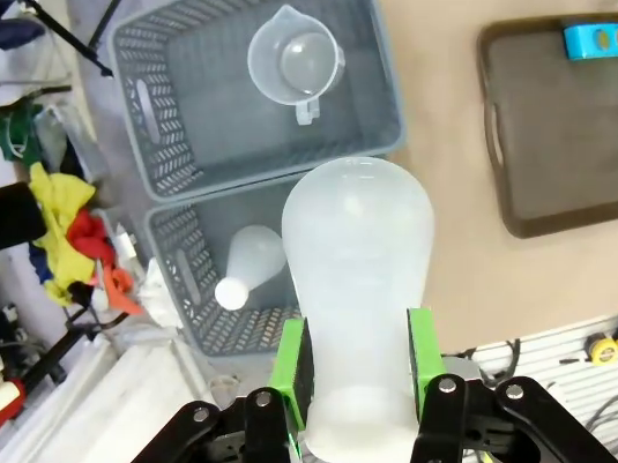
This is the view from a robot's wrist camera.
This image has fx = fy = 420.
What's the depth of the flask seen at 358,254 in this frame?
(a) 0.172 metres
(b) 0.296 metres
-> a
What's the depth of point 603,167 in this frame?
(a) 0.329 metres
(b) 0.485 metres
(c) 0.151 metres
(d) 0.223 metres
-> b
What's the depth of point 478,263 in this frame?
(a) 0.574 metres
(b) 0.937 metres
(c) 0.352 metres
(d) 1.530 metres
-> a
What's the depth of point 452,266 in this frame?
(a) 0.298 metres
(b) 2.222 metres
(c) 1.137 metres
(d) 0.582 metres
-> d
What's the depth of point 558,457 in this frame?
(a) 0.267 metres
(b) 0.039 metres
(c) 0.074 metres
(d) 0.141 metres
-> c
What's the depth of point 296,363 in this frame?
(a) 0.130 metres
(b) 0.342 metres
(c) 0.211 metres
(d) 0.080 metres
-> a
